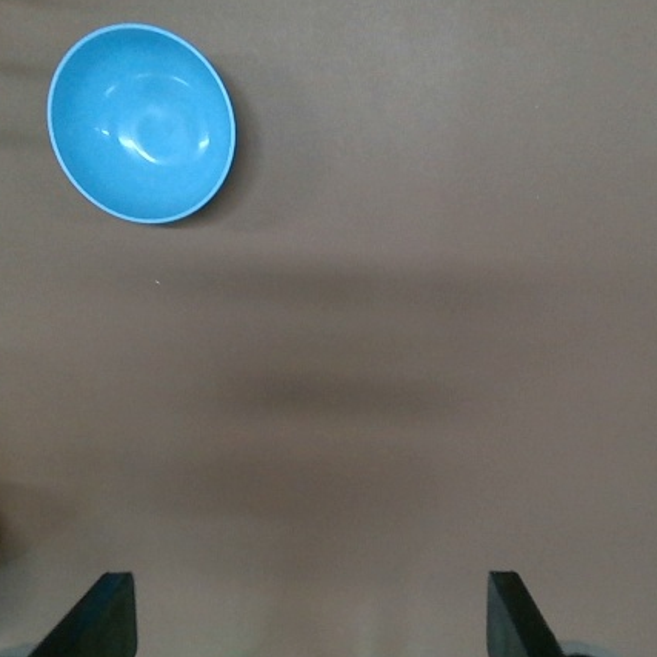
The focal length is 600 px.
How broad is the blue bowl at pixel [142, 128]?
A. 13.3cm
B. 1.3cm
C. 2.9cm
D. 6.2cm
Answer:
A
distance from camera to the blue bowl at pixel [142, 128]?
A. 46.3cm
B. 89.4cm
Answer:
A
